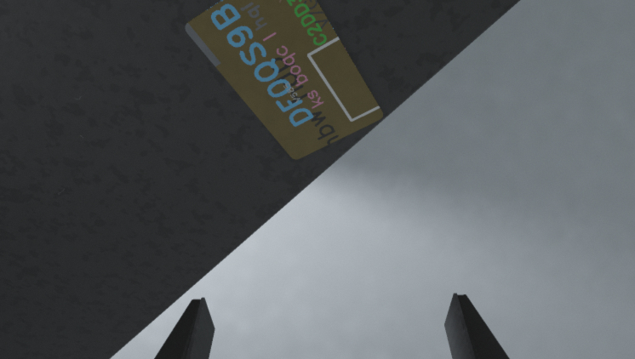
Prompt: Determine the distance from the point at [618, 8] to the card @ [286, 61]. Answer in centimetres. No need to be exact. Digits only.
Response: 87

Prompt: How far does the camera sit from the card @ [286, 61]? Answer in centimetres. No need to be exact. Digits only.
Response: 19

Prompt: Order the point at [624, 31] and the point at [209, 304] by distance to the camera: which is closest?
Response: point at [624, 31]

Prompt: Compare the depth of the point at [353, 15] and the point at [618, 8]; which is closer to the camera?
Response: point at [353, 15]

